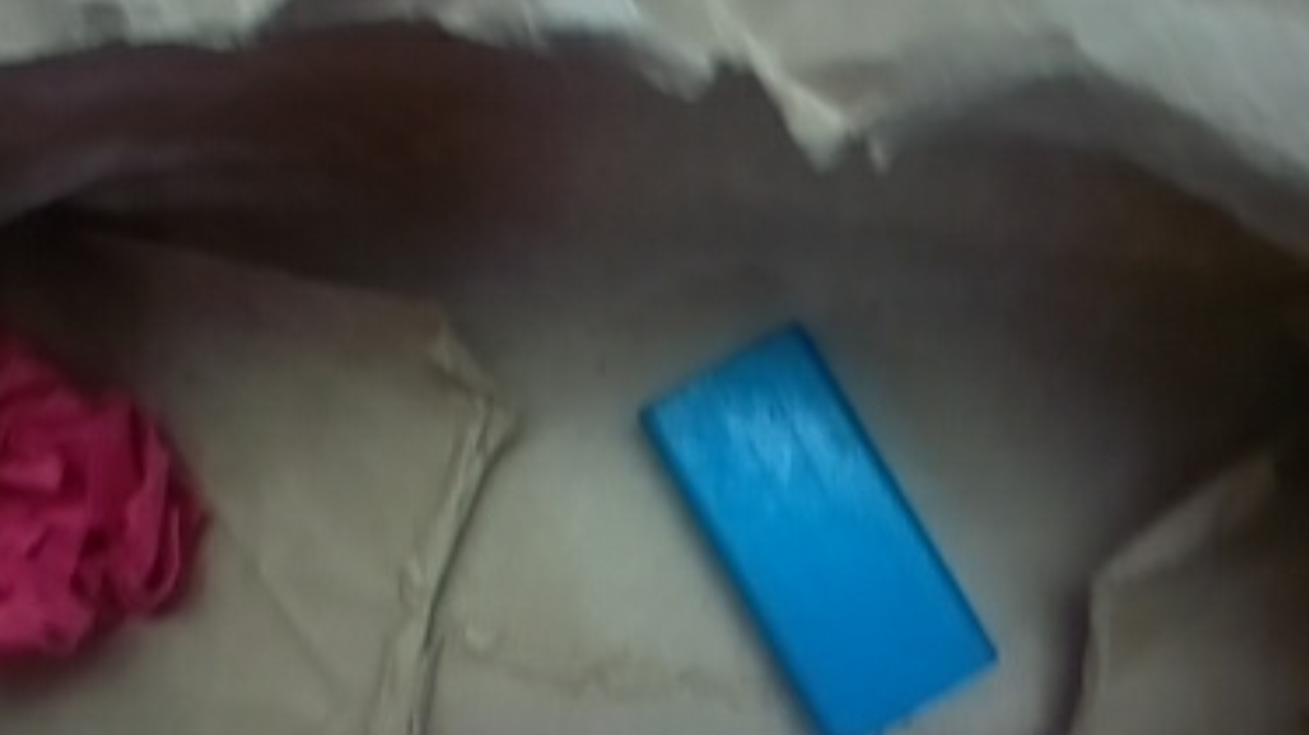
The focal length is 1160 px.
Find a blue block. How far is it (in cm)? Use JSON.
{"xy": [859, 607], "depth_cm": 17.1}
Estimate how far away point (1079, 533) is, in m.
0.180
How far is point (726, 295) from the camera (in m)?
0.187
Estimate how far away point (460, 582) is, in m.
0.190
